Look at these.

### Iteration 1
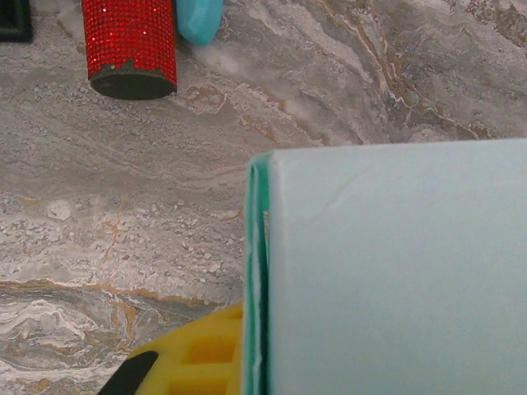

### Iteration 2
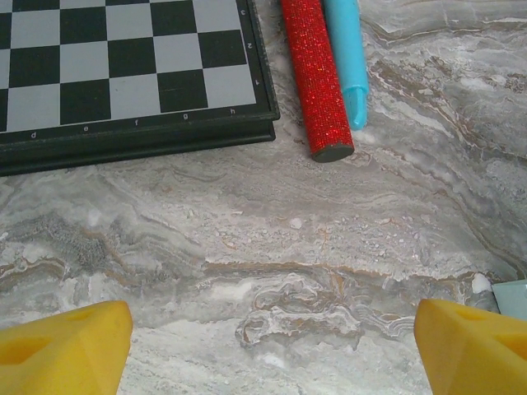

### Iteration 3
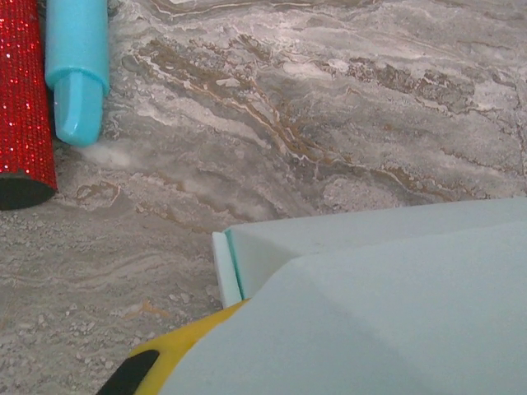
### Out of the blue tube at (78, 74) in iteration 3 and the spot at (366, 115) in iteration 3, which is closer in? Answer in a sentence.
I'd say the blue tube at (78, 74) in iteration 3.

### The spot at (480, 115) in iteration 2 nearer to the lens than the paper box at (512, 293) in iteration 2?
No

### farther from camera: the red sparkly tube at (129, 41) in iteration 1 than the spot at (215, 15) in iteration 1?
No

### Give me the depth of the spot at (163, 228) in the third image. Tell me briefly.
About 7.0 in.

